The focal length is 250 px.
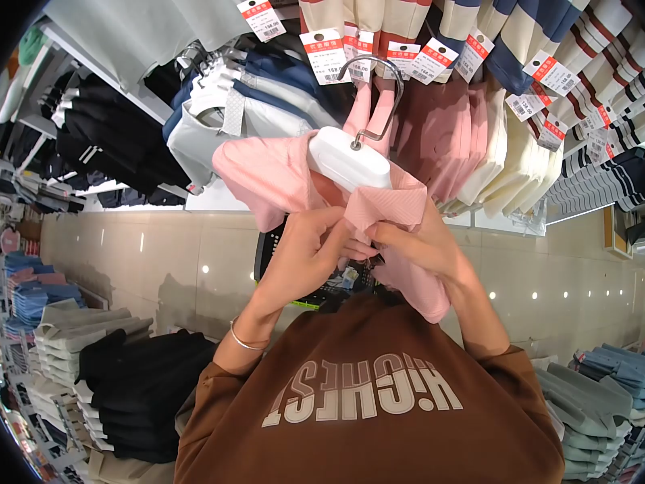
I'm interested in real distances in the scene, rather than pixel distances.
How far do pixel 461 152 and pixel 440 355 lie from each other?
410 mm

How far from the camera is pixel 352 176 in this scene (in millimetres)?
243

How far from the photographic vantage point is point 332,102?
0.614 metres

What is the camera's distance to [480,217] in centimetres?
122.8

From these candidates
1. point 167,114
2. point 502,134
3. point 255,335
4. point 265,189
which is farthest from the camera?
point 167,114

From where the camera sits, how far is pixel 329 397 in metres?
0.197

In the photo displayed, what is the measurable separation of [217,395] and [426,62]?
53.2 cm

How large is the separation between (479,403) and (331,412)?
0.485 ft

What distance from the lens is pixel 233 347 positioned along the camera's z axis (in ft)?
0.921

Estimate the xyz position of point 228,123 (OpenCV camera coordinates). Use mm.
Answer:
(-220, -273, 496)

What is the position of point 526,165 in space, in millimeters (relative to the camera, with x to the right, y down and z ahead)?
(476, -186, 412)

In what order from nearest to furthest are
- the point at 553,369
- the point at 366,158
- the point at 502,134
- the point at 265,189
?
the point at 366,158, the point at 265,189, the point at 502,134, the point at 553,369

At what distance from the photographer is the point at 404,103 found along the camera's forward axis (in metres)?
0.772

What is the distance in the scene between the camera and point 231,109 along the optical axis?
458mm

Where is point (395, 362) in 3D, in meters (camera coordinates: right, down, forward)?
(0.076, 0.129, 0.232)

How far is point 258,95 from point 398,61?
33.0 centimetres

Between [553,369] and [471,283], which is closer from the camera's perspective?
[471,283]

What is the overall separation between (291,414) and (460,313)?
235 mm

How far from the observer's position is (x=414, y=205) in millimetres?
227

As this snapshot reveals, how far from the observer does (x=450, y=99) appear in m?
0.435

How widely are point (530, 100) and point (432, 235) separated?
0.291m

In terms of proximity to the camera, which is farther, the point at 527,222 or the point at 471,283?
the point at 527,222

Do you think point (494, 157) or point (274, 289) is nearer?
point (274, 289)
